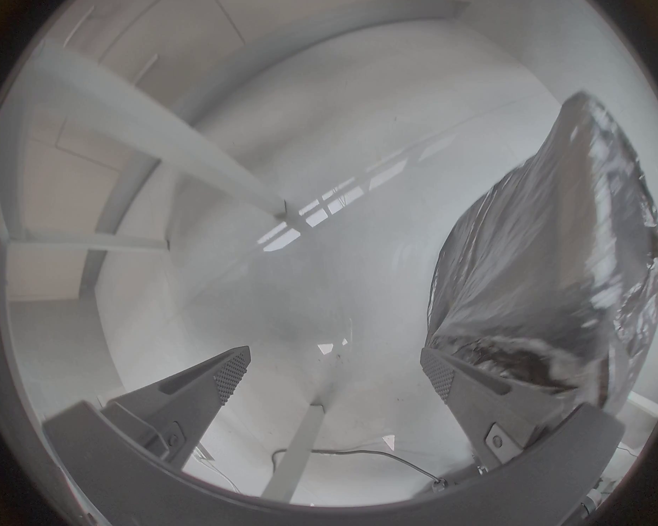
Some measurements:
Between the point at [377, 127] and the point at [223, 367], the one lying at greater depth is the point at [377, 127].
Going straight from the point at [191, 271] to the point at [223, 367] covers 382 mm.
Of the two, the point at [340, 314] and the point at [191, 271], the farther is the point at [191, 271].
The Euclidean distance from the point at [348, 394] to the point at [283, 162] measures 437 mm.
Straight-line distance, the point at [377, 127] to the point at [340, 314]: 338 mm.
